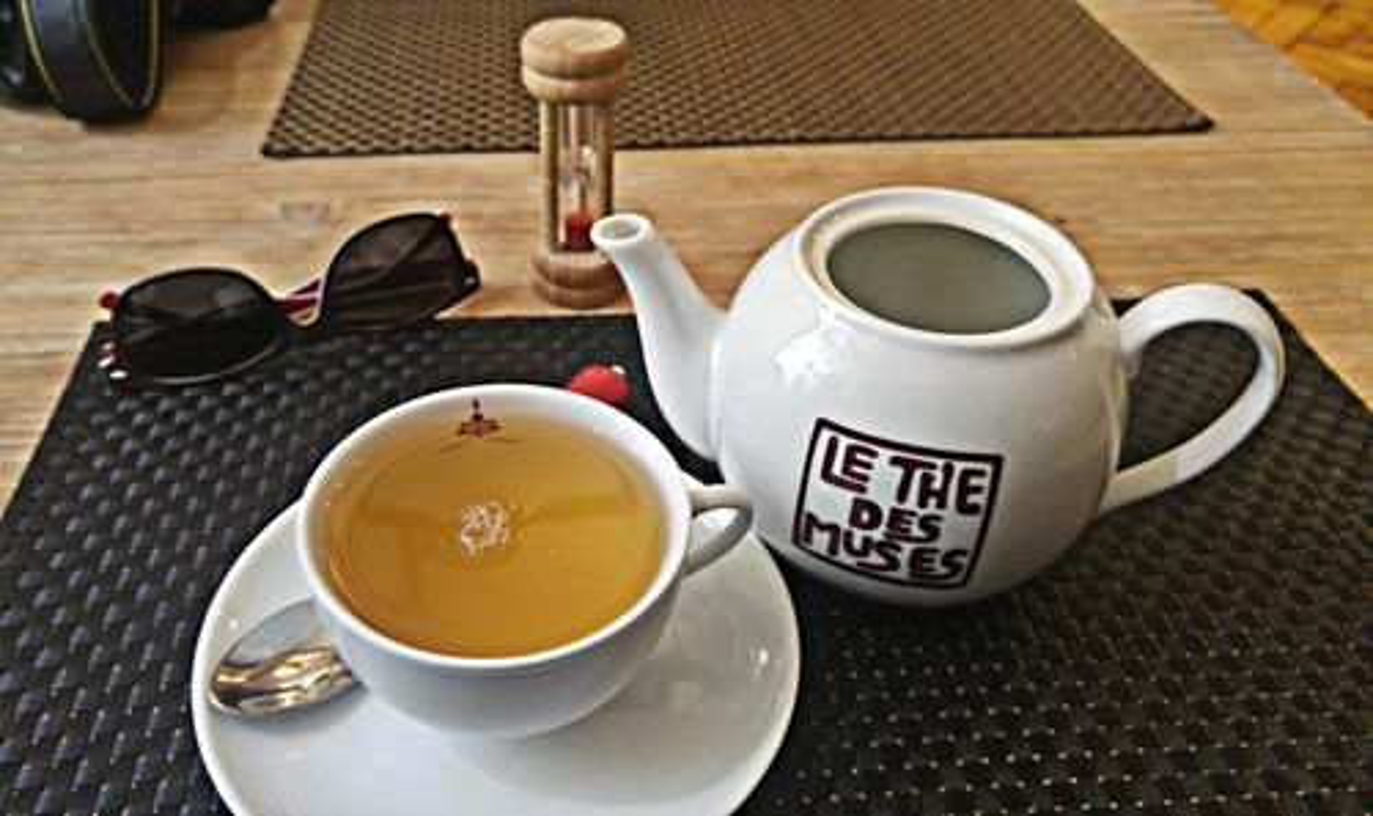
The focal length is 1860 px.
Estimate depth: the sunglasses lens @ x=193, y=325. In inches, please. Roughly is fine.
Around 25 inches
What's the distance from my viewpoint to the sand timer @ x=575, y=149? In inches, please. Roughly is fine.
Around 27 inches
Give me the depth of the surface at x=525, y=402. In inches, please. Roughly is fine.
Around 20 inches
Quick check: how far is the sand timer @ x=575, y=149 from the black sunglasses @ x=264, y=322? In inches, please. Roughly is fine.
Around 5 inches
